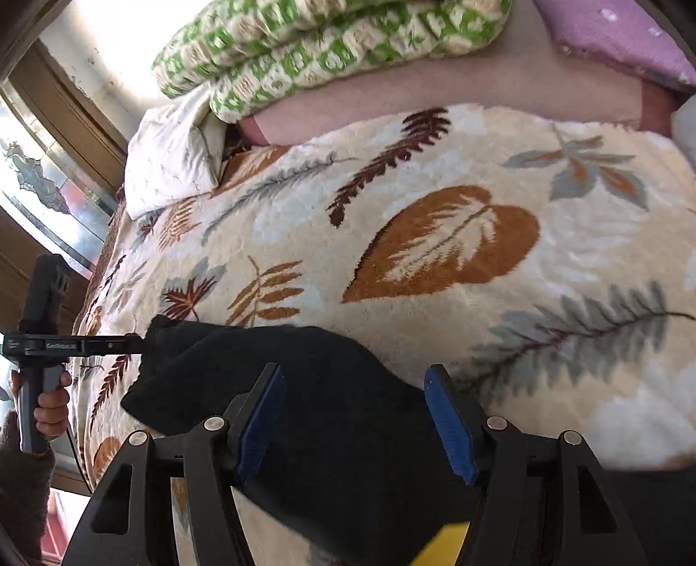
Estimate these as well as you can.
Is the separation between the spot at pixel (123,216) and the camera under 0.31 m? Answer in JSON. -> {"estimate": false}
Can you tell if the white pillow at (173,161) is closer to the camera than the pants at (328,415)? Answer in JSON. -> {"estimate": false}
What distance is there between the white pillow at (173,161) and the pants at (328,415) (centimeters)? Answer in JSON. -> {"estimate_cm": 52.9}
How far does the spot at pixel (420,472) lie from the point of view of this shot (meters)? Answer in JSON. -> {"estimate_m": 0.125}
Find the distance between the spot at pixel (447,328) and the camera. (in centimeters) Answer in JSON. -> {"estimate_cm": 17.5}
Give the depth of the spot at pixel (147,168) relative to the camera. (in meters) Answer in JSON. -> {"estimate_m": 0.452}
